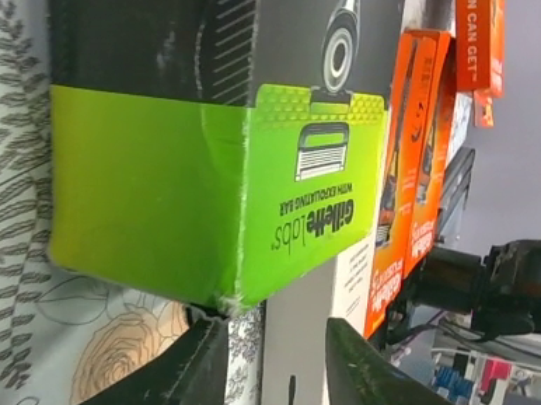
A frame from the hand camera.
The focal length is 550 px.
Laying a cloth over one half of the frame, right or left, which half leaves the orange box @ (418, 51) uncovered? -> left
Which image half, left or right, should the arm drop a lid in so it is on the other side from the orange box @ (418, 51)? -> left
